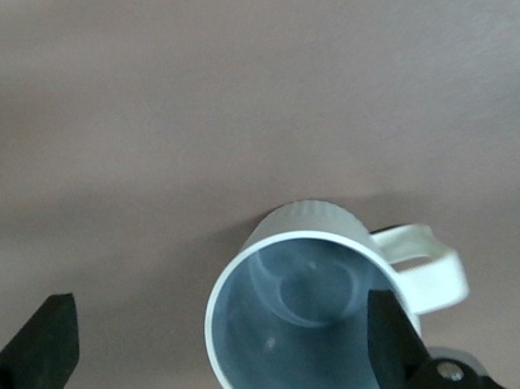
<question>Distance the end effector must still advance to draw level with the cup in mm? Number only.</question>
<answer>97</answer>
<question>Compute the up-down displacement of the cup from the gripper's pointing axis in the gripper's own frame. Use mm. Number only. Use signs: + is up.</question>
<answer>-59</answer>
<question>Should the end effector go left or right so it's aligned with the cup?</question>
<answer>right</answer>
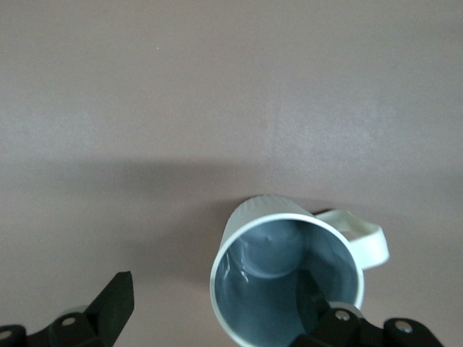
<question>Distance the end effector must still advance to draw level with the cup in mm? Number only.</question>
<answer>64</answer>
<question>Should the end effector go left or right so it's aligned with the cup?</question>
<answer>right</answer>
